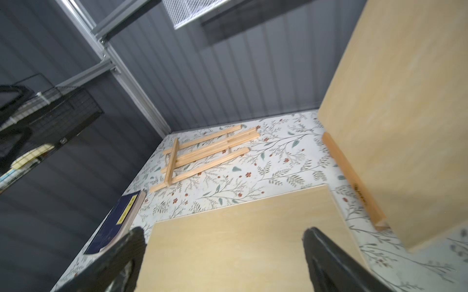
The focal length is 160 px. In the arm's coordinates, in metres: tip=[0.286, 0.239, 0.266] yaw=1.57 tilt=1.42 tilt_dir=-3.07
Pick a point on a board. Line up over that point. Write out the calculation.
Board: pixel (394, 110)
Going straight down, the gripper lands: below the image
Error right in the image ≈ 0.216 m
Error up in the image ≈ 0.169 m
Image right, in the arm's axes = (cos(yaw), sin(yaw)) = (cos(1.57), sin(1.57)) = (0.001, 1.000)
Image up, in the arm's axes = (-sin(yaw), cos(yaw)) = (-1.000, 0.001)
Move = error right × image right + error up × image up = 0.216 × (0.001, 1.000) + 0.169 × (-1.000, 0.001) = (-0.169, 0.216) m
Goal = tip + move = (0.286, 0.239) + (-0.169, 0.216) = (0.117, 0.455) m
Length of the move = √((-0.169)² + 0.216²) = 0.274 m
Lined up to begin with (within 0.02 m)? 0.274 ≥ 0.02, so no
